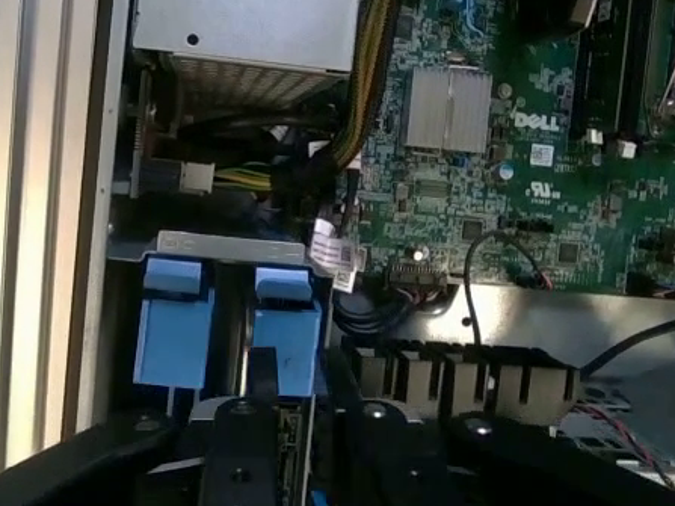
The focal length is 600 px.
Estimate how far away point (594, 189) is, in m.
0.334
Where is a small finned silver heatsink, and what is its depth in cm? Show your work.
Pixel: (446, 109)
Opposite edges: (443, 150), (451, 66)
Size in pixels = sqrt((451 - 443)^2 + (150 - 66)^2) = 84 px
True size ≈ 4.5 cm
Distance from the camera = focal length * true size / size in pixels = 600 * 4.5 / 84 = 32.1 cm
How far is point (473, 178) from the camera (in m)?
0.328
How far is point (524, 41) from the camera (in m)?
0.303
